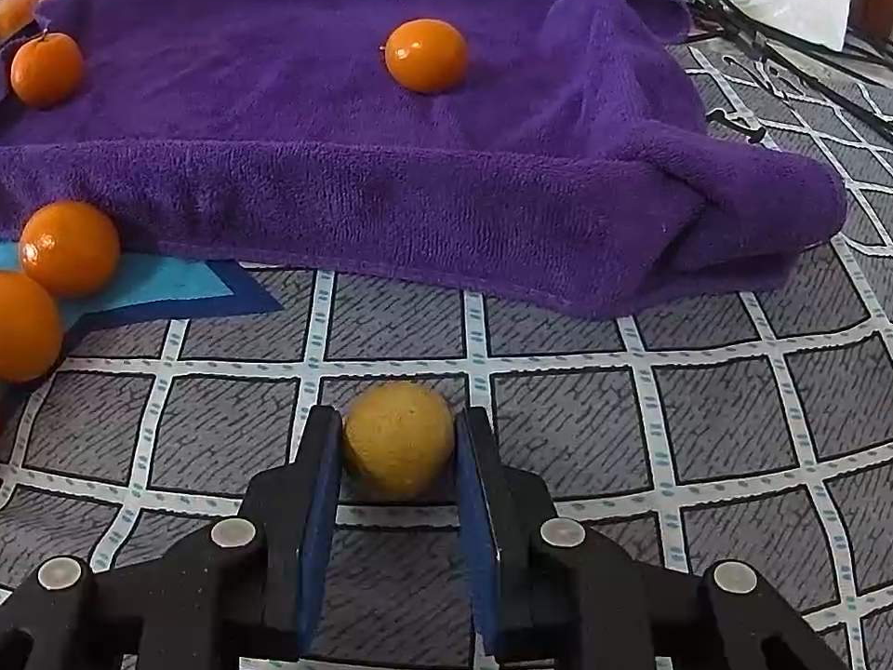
Q: To back away from the towel located at x=238, y=116, should the gripper move toward the left or right side of the image?
A: Right.
Q: Reading the photo right to left like a line of Arabic text, do you come to the towel located at x=238, y=116 before or after the photo's centre?
A: After.
